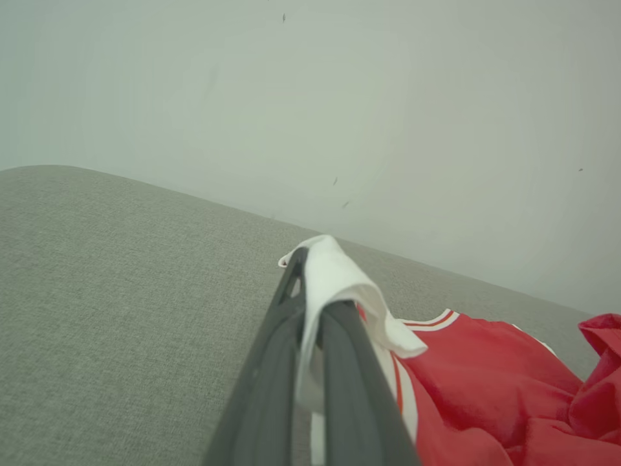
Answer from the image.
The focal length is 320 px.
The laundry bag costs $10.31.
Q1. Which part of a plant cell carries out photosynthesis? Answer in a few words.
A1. The chloroplast

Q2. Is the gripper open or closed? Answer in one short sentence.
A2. The gripper is closed on some white fabric.

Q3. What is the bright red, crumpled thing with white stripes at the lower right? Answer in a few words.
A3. A piece of clothing

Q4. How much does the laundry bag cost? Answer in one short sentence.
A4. The laundry bag costs $10.31.

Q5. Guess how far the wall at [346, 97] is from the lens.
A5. 48.9 cm

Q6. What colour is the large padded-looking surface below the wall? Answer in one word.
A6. Grey

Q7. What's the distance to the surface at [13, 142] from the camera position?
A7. 51.3 cm

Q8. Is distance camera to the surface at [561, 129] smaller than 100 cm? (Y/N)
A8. Y

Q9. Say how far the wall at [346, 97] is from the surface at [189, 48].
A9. 24.2 cm

